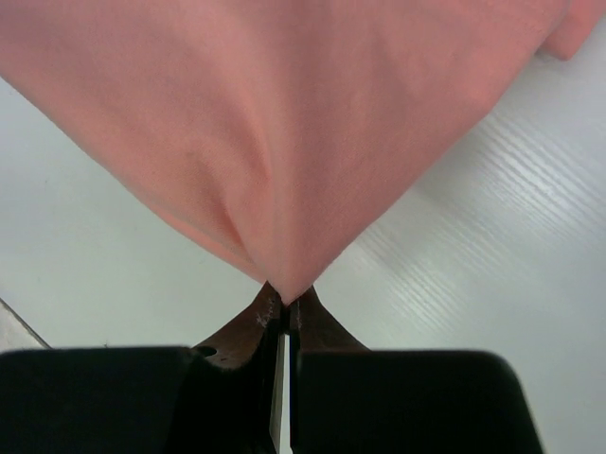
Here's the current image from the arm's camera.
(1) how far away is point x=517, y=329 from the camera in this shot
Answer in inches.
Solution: 10in.
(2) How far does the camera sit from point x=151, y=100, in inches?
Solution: 5in.
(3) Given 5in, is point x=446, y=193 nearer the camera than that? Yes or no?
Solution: No.
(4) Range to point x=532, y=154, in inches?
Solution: 8in.
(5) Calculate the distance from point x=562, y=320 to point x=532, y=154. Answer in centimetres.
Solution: 11cm.
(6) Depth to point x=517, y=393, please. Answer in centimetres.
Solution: 3cm.
